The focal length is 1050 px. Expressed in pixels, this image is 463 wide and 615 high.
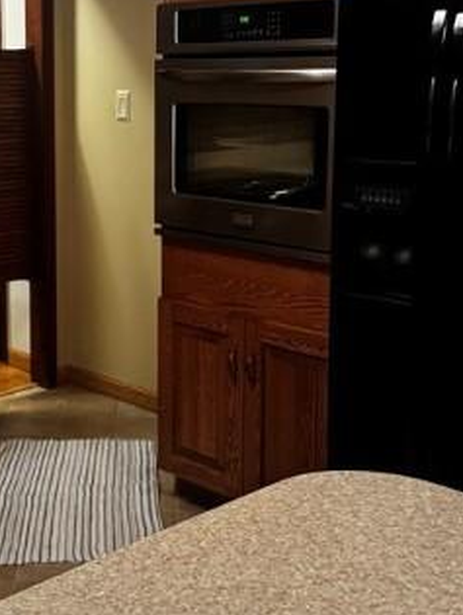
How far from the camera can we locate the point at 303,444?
10.1 ft

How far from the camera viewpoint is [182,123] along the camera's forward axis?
3.15m

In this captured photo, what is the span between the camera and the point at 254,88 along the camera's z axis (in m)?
2.91

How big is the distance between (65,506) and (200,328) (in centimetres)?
79

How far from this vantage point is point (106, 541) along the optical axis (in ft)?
10.7

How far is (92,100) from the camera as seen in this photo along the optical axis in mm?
4435

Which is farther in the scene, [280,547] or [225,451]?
[225,451]

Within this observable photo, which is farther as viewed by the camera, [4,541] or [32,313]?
[32,313]

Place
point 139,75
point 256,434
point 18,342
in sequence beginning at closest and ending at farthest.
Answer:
point 256,434 < point 139,75 < point 18,342

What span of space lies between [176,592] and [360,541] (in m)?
0.23

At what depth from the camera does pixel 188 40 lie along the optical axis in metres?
3.06

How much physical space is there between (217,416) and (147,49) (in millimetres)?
1658

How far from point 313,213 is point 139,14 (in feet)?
5.49

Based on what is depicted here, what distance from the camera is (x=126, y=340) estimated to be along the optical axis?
14.9ft

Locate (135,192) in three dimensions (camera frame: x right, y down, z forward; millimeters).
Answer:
(-399, -481, 4343)

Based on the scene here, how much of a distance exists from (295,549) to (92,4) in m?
3.60

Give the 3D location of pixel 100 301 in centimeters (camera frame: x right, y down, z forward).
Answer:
(-58, -3, 462)

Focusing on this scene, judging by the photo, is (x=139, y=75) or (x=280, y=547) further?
(x=139, y=75)

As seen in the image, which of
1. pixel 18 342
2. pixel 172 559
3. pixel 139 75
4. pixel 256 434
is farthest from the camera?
pixel 18 342

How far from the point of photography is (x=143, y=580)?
1043mm

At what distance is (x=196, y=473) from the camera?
3.38m

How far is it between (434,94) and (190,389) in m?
1.26

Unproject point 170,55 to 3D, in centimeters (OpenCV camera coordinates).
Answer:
(-18, -76, 311)
